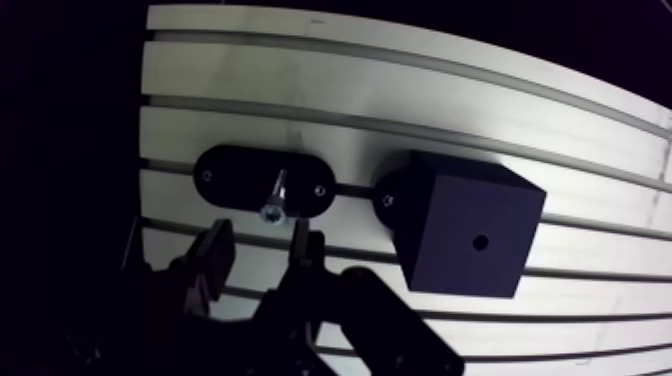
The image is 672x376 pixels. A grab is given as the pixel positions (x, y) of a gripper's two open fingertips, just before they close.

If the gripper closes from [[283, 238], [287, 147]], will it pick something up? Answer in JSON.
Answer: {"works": true}

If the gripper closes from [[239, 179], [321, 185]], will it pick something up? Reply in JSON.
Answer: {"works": true}

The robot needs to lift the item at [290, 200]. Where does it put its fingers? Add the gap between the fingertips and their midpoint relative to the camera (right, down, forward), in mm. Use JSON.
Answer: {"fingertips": [[267, 147], [268, 237]], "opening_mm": 62, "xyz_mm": [-43, -3, 253]}

